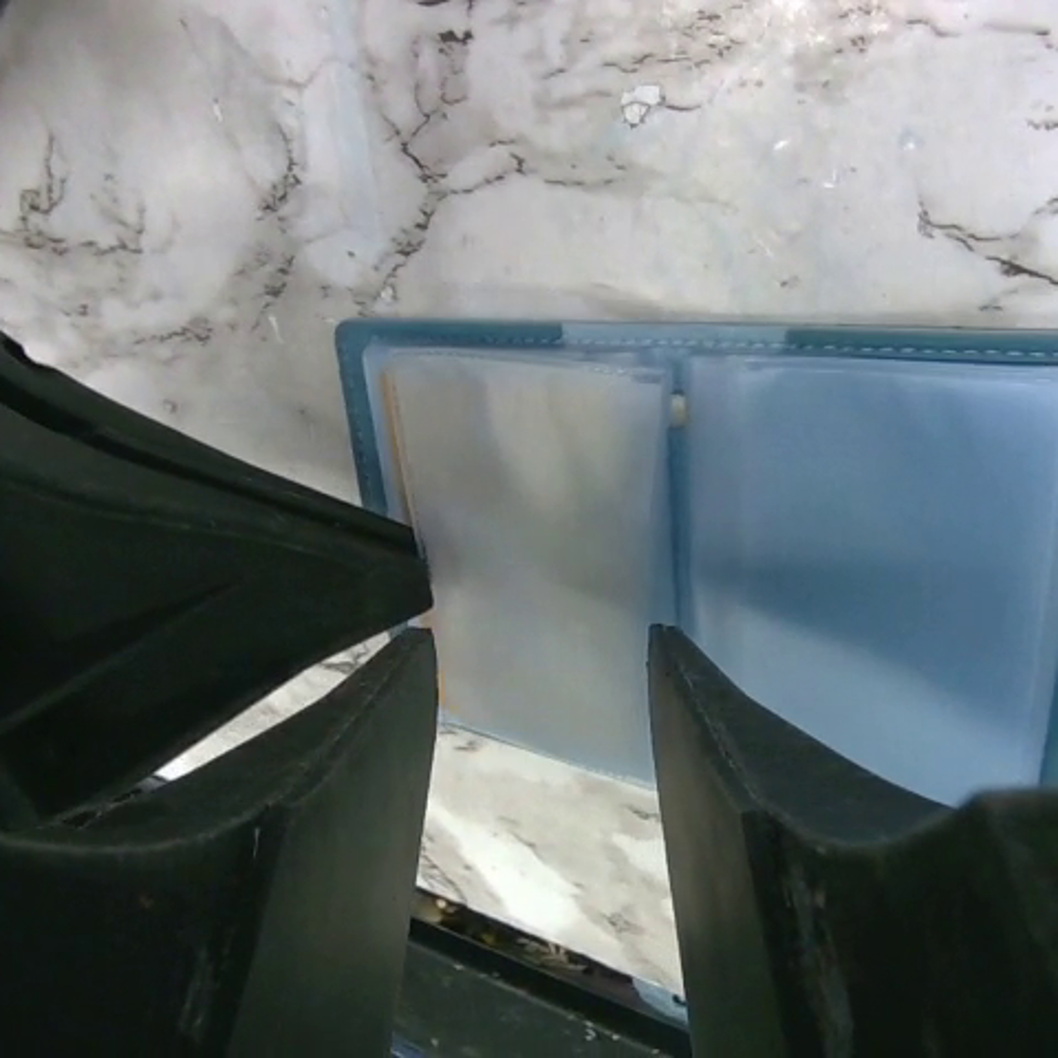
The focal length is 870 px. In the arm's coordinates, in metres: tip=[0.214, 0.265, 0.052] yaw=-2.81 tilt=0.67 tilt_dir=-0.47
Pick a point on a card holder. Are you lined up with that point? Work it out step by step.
Card holder: at (909, 530)
Where the gripper would land, going straight down: (618, 577)
Offset right in the picture ≈ 0.053 m
Offset up in the picture ≈ 0.021 m
Picture right, in the arm's axes = (cos(yaw), sin(yaw)) = (cos(-2.81), sin(-2.81)) = (-0.946, -0.326)
Picture up, in the arm's axes = (-sin(yaw), cos(yaw)) = (0.326, -0.946)
Move = offset right · picture right + offset up · picture up = 0.053 · (-0.946, -0.326) + 0.021 · (0.326, -0.946) = (-0.043, -0.037) m
Goal = tip + move = (0.214, 0.265) + (-0.043, -0.037) = (0.171, 0.228) m
Length of the move = √((-0.043)² + (-0.037)²) = 0.057 m
Lined up (within 0.02 m)? 0.057 ≥ 0.02, so no
